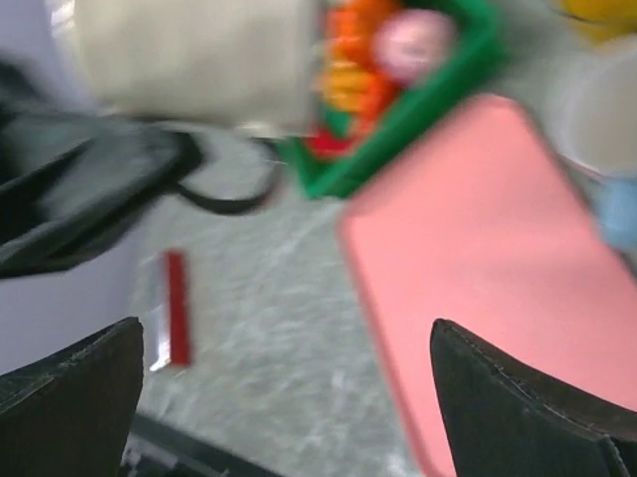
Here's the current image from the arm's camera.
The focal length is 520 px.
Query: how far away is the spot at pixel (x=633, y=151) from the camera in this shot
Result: 11.8 inches
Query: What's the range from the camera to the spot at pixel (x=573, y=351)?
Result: 15.3 inches
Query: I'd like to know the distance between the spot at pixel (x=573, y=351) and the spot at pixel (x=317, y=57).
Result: 12.9 inches
